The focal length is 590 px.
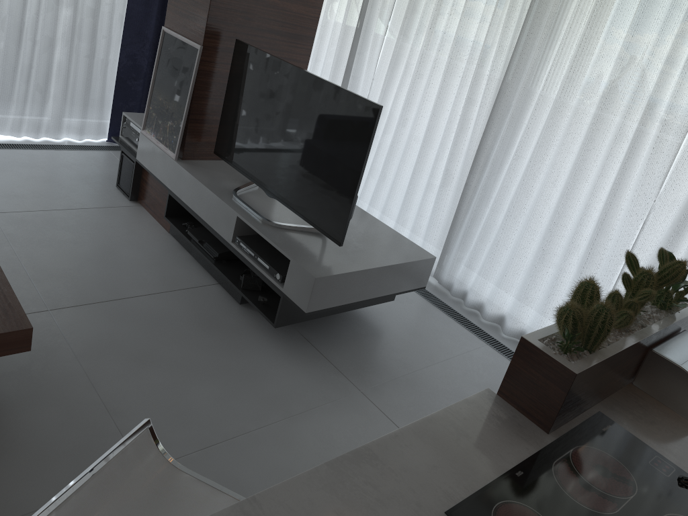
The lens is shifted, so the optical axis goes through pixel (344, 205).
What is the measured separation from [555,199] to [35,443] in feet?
9.35

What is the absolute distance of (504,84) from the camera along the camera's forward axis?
364 centimetres

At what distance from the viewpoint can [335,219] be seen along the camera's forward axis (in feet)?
9.38

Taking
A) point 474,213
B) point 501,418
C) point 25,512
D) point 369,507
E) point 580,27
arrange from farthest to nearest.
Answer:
point 474,213 → point 580,27 → point 25,512 → point 501,418 → point 369,507

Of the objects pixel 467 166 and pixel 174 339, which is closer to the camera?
pixel 174 339

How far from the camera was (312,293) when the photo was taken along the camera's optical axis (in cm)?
270

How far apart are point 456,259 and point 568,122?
1145mm

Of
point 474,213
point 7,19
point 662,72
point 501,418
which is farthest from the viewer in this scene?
point 7,19

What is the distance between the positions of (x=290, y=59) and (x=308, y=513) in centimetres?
308

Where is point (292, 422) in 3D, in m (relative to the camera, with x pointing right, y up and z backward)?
(-0.22, -0.92, -2.50)

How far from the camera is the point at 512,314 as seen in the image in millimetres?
3654

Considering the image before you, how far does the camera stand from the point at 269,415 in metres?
2.51

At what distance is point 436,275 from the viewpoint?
4106 millimetres

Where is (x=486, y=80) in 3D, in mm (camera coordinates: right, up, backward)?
(904, 785, -3757)

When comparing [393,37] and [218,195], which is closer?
[218,195]

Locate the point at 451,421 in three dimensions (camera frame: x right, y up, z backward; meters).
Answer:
(0.28, -0.57, -1.56)

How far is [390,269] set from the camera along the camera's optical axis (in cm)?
302

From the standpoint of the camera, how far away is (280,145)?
3.15 m

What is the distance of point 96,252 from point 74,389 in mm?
1143

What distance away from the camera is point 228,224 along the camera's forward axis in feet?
10.4

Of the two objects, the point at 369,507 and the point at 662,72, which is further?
the point at 662,72

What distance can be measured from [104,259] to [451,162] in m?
2.24

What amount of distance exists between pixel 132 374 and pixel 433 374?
150cm
